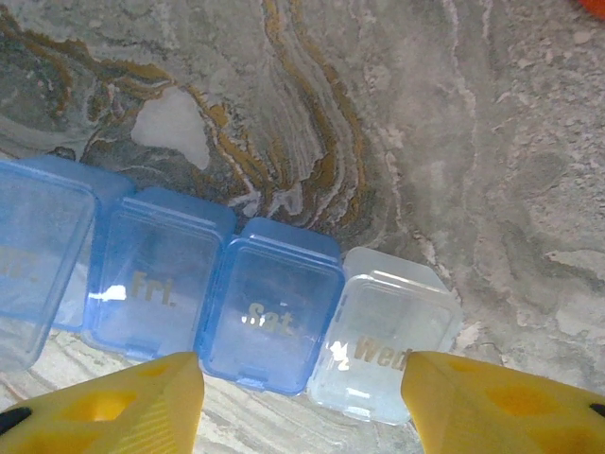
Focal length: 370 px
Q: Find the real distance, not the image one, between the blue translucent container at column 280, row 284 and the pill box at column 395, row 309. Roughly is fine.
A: approx. 3 centimetres
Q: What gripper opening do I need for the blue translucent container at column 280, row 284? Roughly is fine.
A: approx. 3 centimetres
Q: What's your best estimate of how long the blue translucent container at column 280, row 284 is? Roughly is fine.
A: approx. 4 centimetres
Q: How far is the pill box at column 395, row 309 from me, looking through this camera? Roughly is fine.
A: approx. 9 centimetres
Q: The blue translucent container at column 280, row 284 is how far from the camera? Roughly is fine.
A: approx. 8 centimetres
